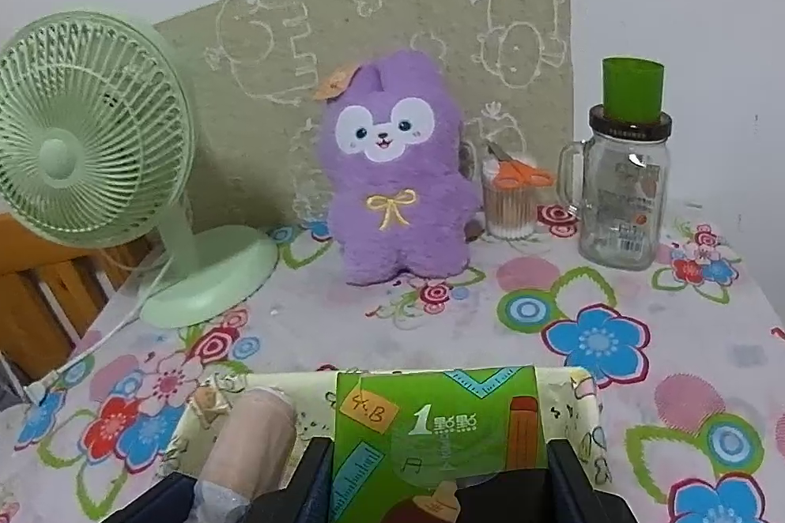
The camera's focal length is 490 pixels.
Suppose the picture is drawn on a screen starting at its top row. Which shows up first, the green tissue pack at pixel (439, 498) or the green desk fan at pixel (89, 156)?
A. the green desk fan
B. the green tissue pack
Answer: A
If the two objects were slid sideways until they lined up along the camera's line of sight, which would be blocked from view, the purple plush toy at pixel (394, 164) or the green tissue pack at pixel (439, 498)?
A. the purple plush toy
B. the green tissue pack
Answer: A
Would the green desk fan at pixel (89, 156) lead if the green desk fan at pixel (89, 156) and the green tissue pack at pixel (439, 498) got reeled in toward the camera together?
A. yes
B. no
Answer: B
If a wiper moved leftward across the whole photo, which would it pass later, the green lid at pixel (633, 91) or the purple plush toy at pixel (394, 164)?
A. the purple plush toy
B. the green lid
Answer: A
After rotating the image a quarter turn to the left, would the green desk fan at pixel (89, 156) sit above or below the green lid at pixel (633, 91)?
A. above
B. below
Answer: B
Which direction should the green desk fan at pixel (89, 156) be nudged, left or right, to bring it sideways toward the green tissue pack at pixel (439, 498) in the picture?
A. left
B. right
Answer: B
